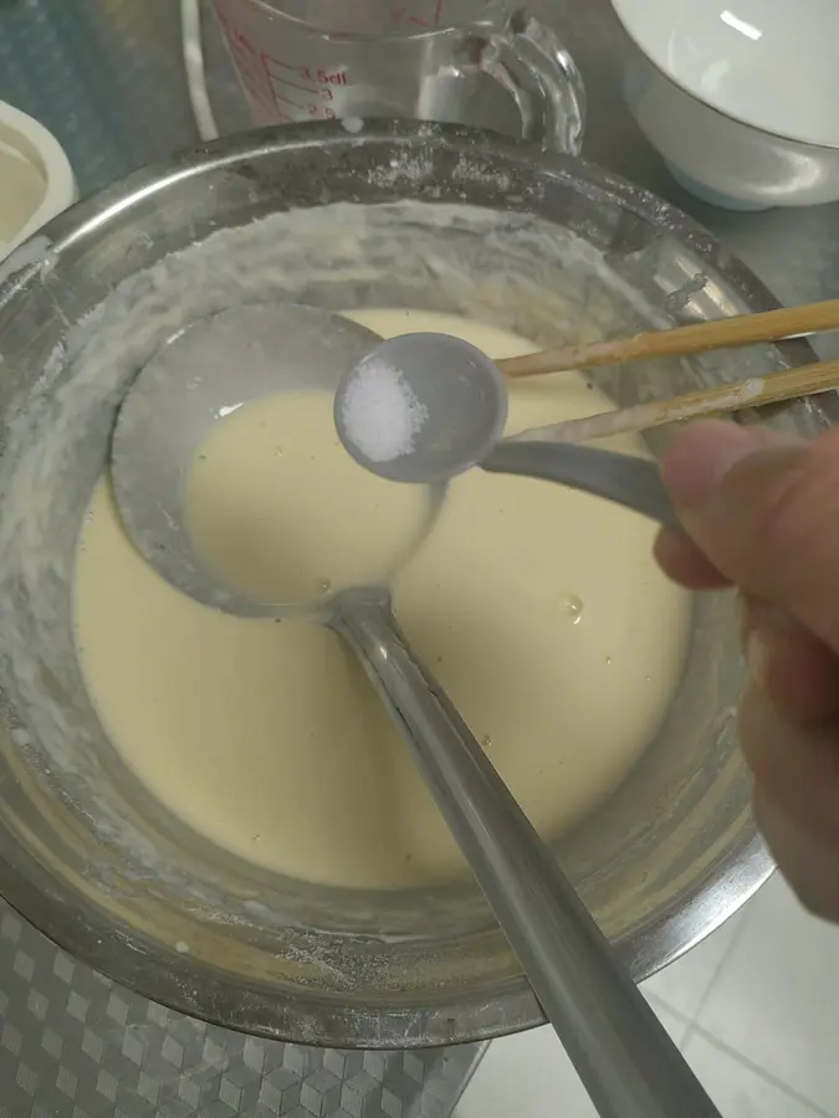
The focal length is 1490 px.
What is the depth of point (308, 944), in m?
0.251
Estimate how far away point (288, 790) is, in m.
0.281
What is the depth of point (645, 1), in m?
0.328
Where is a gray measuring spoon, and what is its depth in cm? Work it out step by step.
Position in the image: (466, 425)
Endpoints: (342, 380), (668, 497)
Span in the image = sqrt((668 - 342)^2 + (497 - 380)^2) = 346 px
True span ≈ 6.3 cm
Distance from the camera = focal length * true span / span in the image = 1490 * 6.3 / 346 = 27.1 cm
